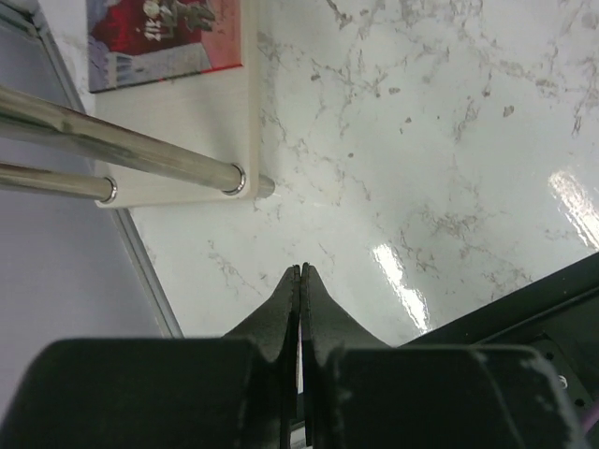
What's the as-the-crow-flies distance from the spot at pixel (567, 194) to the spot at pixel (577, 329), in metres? 0.113
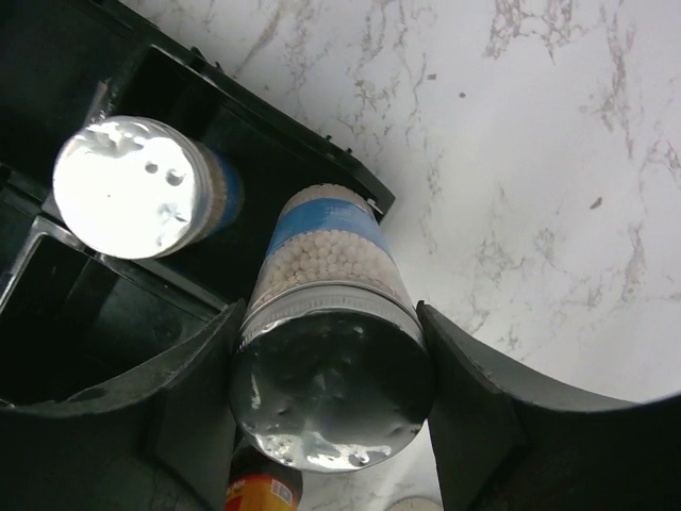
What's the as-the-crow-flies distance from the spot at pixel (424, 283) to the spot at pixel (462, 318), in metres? 0.045
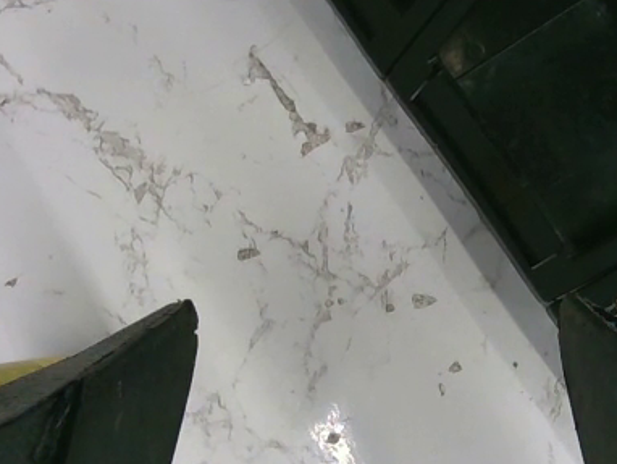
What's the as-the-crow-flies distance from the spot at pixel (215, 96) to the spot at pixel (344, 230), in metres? 0.093
